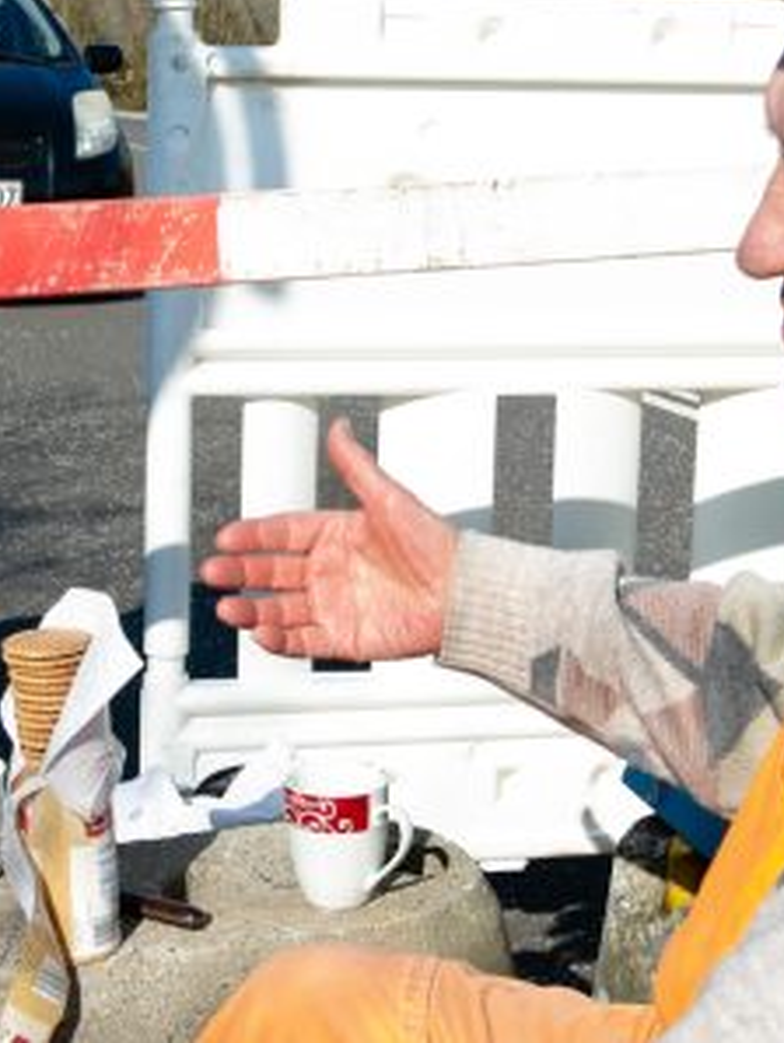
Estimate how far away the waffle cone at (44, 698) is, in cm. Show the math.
Edge pixels: (77, 630), (24, 768)
True span ~ 17.4 cm
Span in the image = sqrt((77 - 24)**2 + (768 - 630)**2) = 148 px
Focal length ~ 2260 px
Depth = focal length * true span / span in the image = 2260 * 17.4 / 148 = 265.7 cm
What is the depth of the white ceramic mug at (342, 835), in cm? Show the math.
Edge pixels: (339, 758), (339, 911)
True span ~ 18.7 cm
Span in the image = 911 - 758 = 153 px
Depth = focal length * true span / span in the image = 2260 * 18.7 / 153 = 276.2 cm
